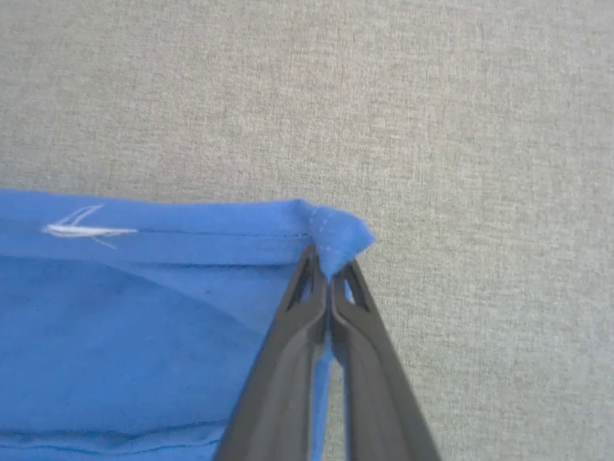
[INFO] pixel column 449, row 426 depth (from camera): 14cm
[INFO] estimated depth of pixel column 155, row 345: 15cm
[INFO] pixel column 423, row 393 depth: 14cm
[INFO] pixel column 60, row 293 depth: 15cm
